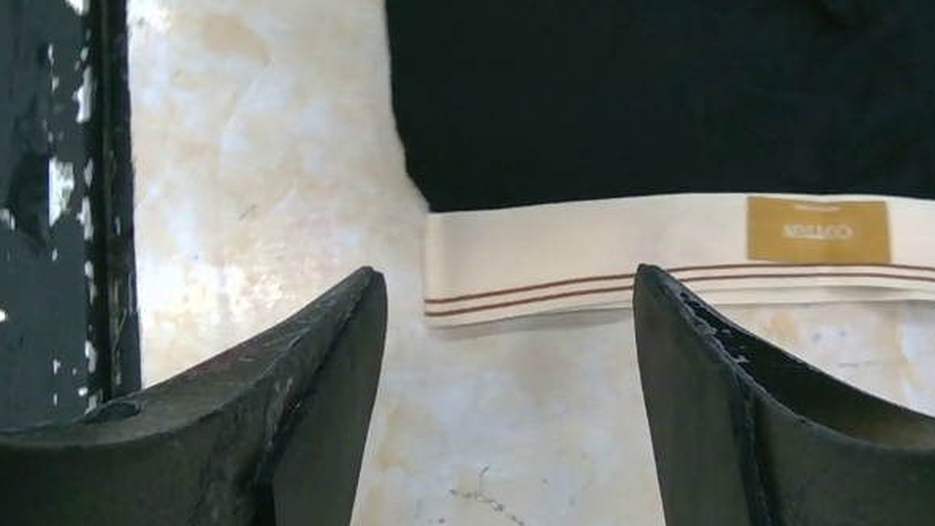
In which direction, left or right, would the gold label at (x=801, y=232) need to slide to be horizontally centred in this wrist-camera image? left
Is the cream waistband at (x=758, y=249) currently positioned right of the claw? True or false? true
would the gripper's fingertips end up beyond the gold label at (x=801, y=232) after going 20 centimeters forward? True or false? true
